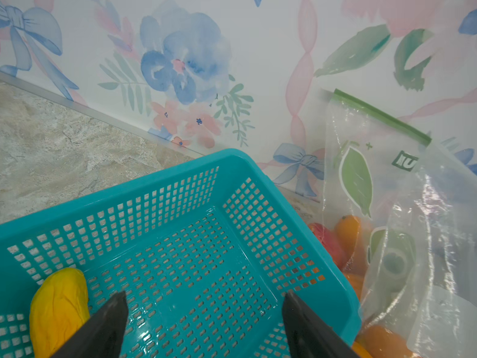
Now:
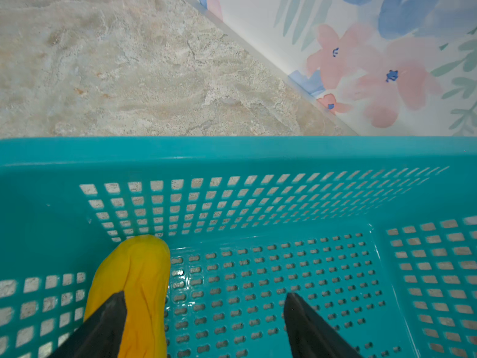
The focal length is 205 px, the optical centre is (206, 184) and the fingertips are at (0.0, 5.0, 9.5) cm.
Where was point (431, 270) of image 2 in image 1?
[242, 217]
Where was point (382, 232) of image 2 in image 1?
[221, 208]
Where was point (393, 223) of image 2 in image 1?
[222, 200]
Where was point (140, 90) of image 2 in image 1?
[32, 178]
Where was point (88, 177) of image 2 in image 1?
[9, 243]
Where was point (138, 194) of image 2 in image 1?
[45, 241]
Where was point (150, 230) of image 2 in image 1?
[64, 264]
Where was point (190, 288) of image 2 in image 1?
[107, 292]
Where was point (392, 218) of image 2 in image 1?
[220, 198]
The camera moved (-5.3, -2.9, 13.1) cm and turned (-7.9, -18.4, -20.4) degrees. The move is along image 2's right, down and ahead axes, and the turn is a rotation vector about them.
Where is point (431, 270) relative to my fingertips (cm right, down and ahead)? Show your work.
Same point in image 1: (242, 217)
Lens distortion: small
Corrected for the turn = (242, 217) rotated by (7.9, 18.4, 20.4) degrees = (303, 215)
Parallax in x = 303 - 431 = -128 px
Pixels from centre = 303 - 206 = 97 px
Depth = (focal length · move right - pixels from centre · move ahead) / parallax = (205 · (-5.3) - 97 · 13.1) / (-128) = (-1086.5 - 1270.7) / (-128) = -2357.2 / (-128) = 18.4 cm
Right of the camera ≈ 20.3 cm
Down from the camera ≈ 7.2 cm
Offset = (right, down, depth) - fingertips = (20.3, 7.2, 18.4) - (0.0, 5.0, 9.5) = (20.3, 2.2, 8.9) cm
Would the fingertips close on that exact spot? no
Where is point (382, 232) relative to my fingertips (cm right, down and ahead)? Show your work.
Same point in image 1: (221, 208)
Lens distortion: small
Corrected for the turn = (221, 208) rotated by (7.9, 18.4, 20.4) degrees = (284, 197)
Parallax in x = 284 - 382 = -98 px
Pixels from centre = 284 - 206 = 78 px
Depth = (focal length · move right - pixels from centre · move ahead) / parallax = (205 · (-5.3) - 78 · 13.1) / (-98) = (-1086.5 - 1021.8) / (-98) = -2108.3 / (-98) = 21.5 cm
Right of the camera ≈ 18.6 cm
Down from the camera ≈ 4.7 cm
Offset = (right, down, depth) - fingertips = (18.6, 4.7, 21.5) - (0.0, 5.0, 9.5) = (18.6, -0.3, 12.0) cm
Would the fingertips close on that exact spot? no
